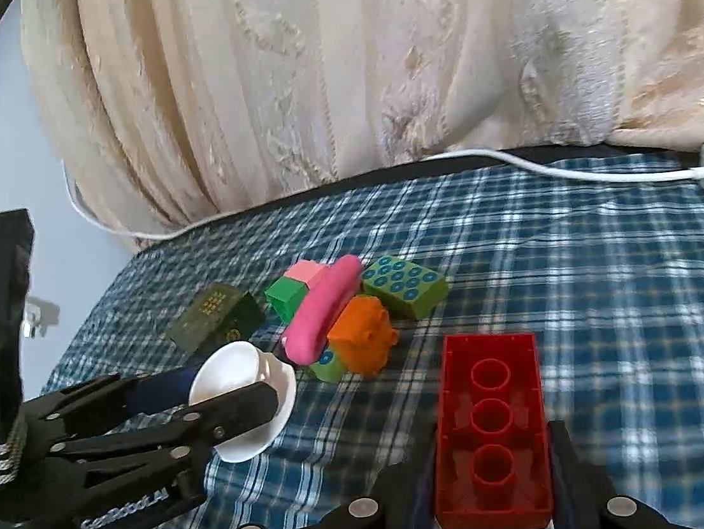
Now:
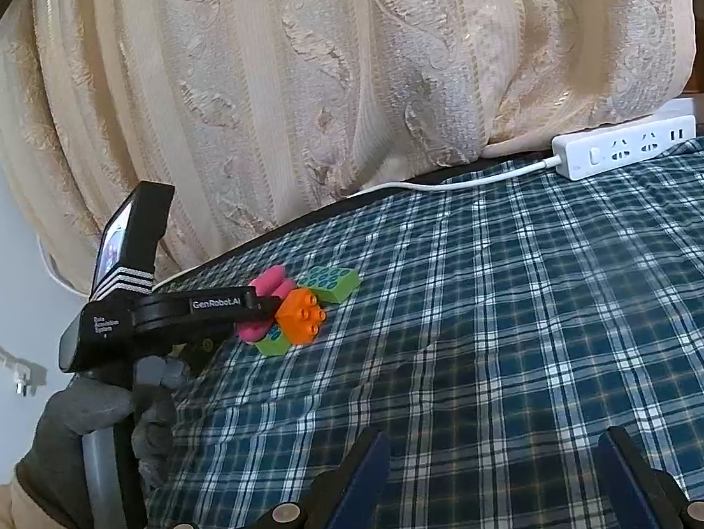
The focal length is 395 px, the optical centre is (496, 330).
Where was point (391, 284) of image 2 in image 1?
[494, 307]
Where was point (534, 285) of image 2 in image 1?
[697, 362]
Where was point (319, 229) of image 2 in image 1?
[390, 194]
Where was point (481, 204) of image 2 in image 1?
[611, 208]
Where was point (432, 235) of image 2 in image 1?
[548, 240]
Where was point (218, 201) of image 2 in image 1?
[269, 141]
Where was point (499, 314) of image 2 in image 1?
[655, 403]
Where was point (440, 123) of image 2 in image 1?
[568, 92]
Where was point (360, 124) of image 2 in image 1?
[461, 73]
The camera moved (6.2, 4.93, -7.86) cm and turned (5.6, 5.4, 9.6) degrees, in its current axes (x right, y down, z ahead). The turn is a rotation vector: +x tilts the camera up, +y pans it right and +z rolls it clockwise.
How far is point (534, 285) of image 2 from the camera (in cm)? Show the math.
Same point in image 1: (697, 362)
Lens distortion: too large to triangulate
Estimated depth ≈ 26.8 cm
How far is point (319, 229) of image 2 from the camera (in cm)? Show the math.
Same point in image 1: (390, 194)
Lens distortion: too large to triangulate
Estimated depth ≈ 45.5 cm
